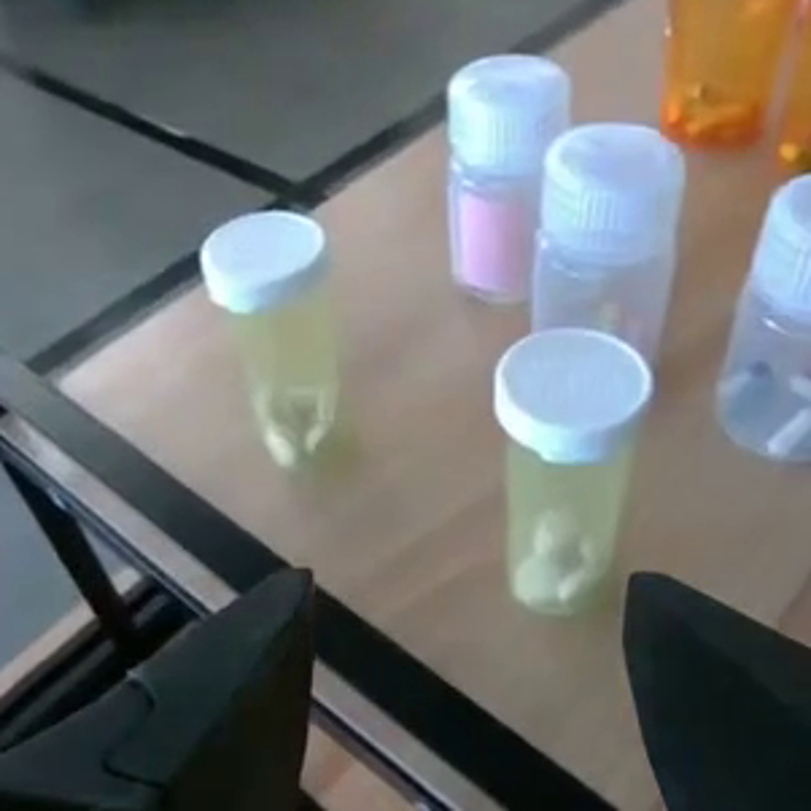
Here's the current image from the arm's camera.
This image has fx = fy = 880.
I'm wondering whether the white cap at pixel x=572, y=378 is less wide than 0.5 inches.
No.

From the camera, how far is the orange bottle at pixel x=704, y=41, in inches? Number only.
11.2

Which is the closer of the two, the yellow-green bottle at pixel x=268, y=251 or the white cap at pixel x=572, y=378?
white cap

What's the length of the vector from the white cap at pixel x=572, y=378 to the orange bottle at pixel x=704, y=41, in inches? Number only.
7.7

